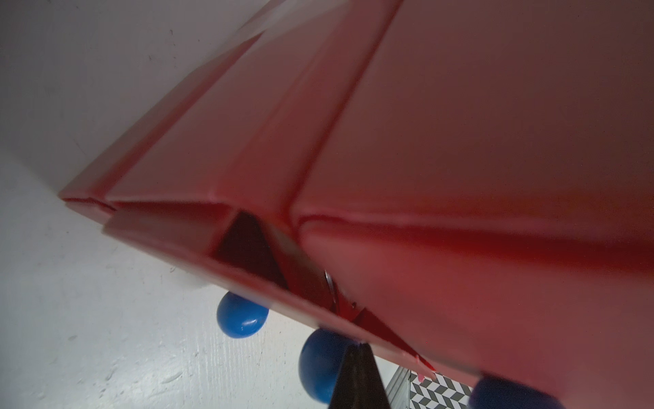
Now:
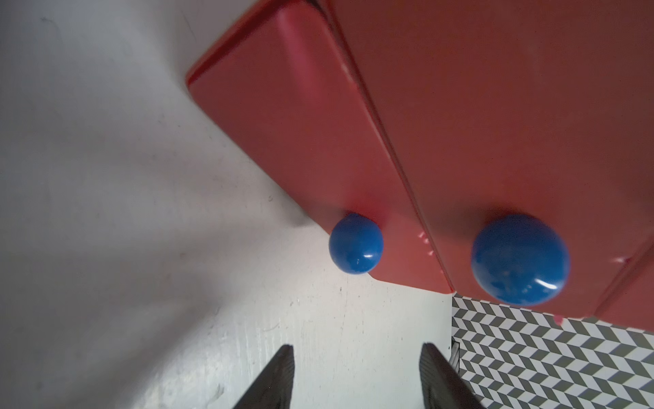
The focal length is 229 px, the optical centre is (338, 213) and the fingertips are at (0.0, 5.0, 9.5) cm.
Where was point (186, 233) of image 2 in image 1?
[74, 319]
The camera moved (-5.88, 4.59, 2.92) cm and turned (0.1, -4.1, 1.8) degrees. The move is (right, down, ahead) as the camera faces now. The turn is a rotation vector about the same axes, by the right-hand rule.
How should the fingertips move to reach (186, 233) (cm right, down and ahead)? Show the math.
In image 1: (74, 319)
Lens distortion: small, but non-square pixels can throw off triangulation
Depth ≈ 9.3 cm
Right of the camera = (x - centre x) × depth / focal length = (186 - 338) × 9.3 / 229 = -6.2 cm
Down from the camera = (y - centre y) × depth / focal length = (233 - 213) × 9.3 / 229 = 0.8 cm
From the fingertips = (right, down, depth) - fingertips = (-6.2, 0.8, 9.3) - (0.0, 5.0, 9.5) = (-6.2, -4.2, -0.2) cm
Between the fingers? no
